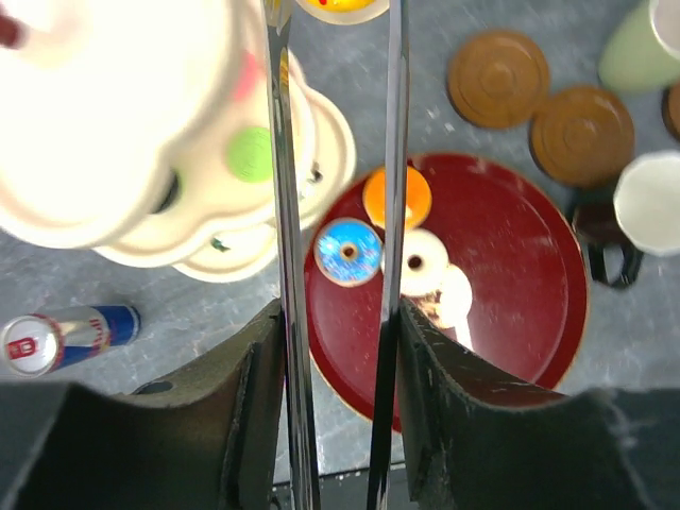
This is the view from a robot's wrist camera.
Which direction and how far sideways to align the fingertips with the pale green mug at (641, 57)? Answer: 277 millimeters to the right
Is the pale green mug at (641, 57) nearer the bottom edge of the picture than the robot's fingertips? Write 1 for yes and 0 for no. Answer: 0
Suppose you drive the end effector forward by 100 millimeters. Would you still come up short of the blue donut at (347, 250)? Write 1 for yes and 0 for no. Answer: 1
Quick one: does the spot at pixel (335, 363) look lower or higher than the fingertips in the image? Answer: lower
